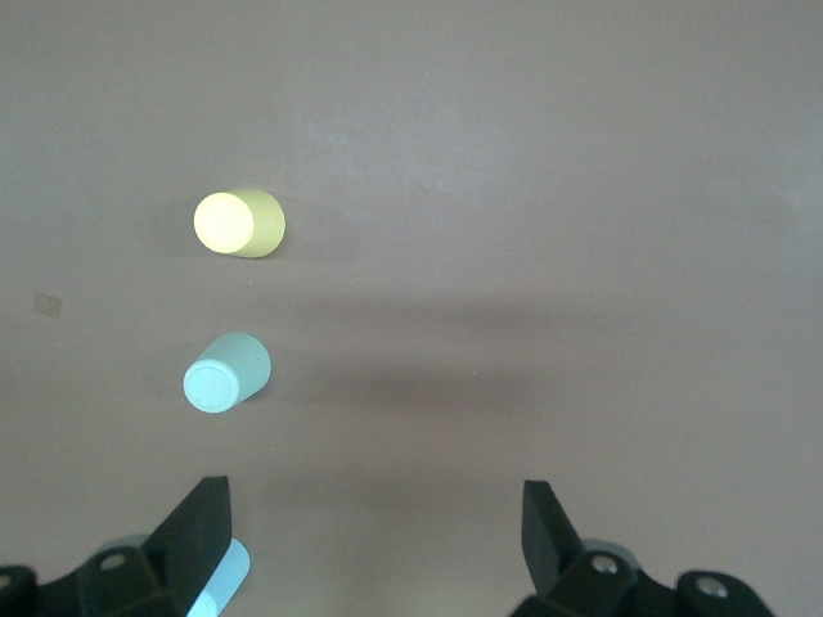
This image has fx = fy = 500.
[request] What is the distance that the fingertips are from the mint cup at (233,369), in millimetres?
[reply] 375 millimetres.
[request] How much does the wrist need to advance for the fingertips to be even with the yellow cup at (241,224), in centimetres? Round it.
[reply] 32 centimetres.
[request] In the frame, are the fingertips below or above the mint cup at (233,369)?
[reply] Below.
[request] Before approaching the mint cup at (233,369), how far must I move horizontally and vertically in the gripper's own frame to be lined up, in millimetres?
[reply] 168 millimetres left; 38 millimetres down.
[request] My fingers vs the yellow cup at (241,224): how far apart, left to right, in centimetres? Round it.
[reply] 15 centimetres left.
